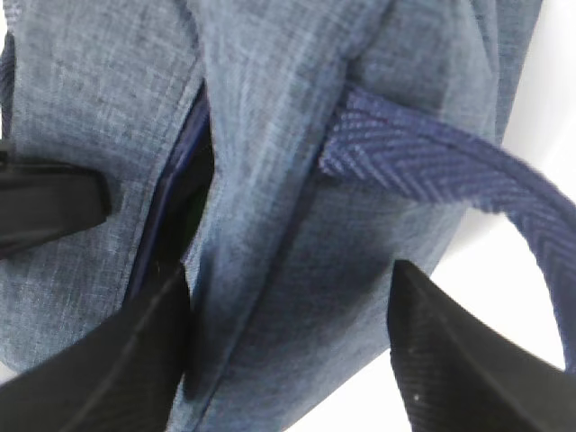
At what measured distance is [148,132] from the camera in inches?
5.70

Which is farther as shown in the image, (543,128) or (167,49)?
(543,128)

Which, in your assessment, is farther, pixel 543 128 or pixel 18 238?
pixel 543 128

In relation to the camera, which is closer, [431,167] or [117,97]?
[431,167]

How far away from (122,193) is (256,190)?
0.083m

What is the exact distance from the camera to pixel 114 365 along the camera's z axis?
0.072 metres

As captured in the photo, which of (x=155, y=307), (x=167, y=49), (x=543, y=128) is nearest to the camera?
(x=155, y=307)

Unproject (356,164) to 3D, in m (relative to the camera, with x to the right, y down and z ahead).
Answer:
(0.014, -0.008, 0.095)

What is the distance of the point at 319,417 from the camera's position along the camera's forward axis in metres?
0.321

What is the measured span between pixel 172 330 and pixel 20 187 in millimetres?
88

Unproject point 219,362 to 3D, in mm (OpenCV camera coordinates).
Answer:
(-17, 40, 108)

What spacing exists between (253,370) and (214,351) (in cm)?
1.3

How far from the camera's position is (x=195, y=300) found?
11.3 centimetres

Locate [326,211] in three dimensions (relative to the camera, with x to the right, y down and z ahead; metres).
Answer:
(0.008, 0.003, 0.103)

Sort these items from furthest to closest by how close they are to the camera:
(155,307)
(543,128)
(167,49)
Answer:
(543,128)
(167,49)
(155,307)

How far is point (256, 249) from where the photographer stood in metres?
0.101

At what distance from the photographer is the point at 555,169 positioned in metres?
0.212

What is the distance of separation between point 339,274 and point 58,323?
0.136m

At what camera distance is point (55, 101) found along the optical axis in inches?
5.55

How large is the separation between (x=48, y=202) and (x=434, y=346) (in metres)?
0.134

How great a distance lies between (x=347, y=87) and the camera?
93 millimetres

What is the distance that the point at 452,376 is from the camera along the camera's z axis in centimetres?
7.8
